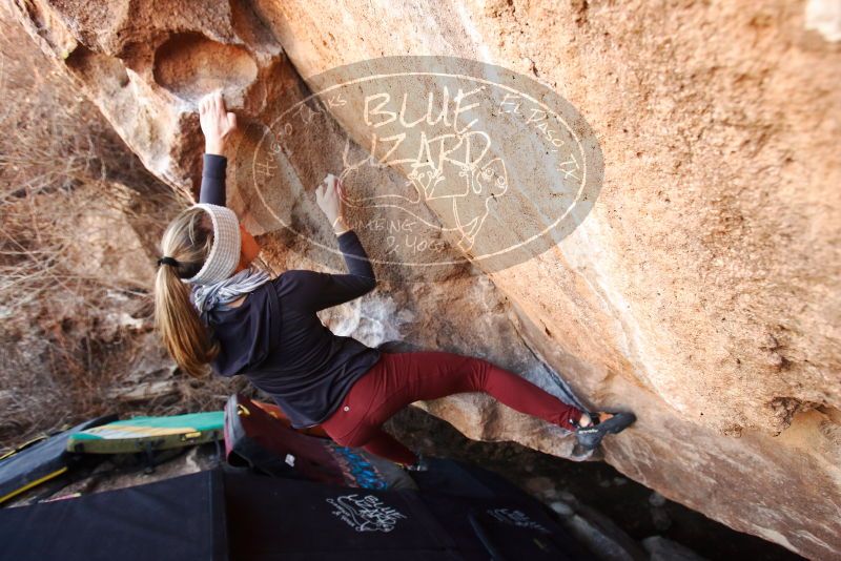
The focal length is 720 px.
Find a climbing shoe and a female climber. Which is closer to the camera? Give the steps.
Climbing shoe: at (602, 429), depth ≈ 213.0 cm
Female climber: at (293, 332), depth ≈ 191.6 cm
Depths: 191.6 < 213.0
Closer to the camera: female climber
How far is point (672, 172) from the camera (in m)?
1.246
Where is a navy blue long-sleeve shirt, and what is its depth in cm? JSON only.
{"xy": [291, 328], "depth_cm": 190.8}
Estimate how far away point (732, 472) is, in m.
2.025
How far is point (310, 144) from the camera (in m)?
2.109
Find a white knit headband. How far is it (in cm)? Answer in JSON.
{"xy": [220, 246], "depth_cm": 178.0}
